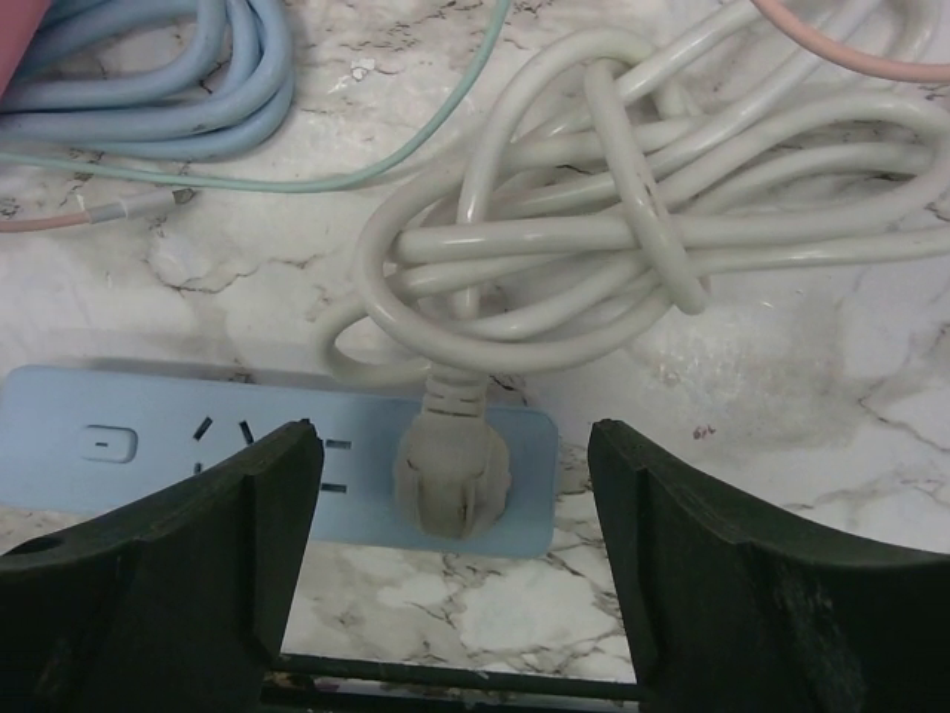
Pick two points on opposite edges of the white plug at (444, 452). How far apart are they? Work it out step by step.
True size ~ 2.8 cm
Opposite edges: (403, 441), (507, 469)
Size in the image = sqrt((507 - 403)**2 + (469 - 441)**2) = 108 px
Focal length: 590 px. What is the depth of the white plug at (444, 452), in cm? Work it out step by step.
Distance from the camera = focal length * true size / size in the image = 590 * 2.8 / 108 = 15.3 cm
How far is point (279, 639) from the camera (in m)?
0.12
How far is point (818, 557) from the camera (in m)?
0.06
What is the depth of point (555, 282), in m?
0.18
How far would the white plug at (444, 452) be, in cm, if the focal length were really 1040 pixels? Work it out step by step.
Distance from the camera = focal length * true size / size in the image = 1040 * 2.8 / 108 = 27.0 cm
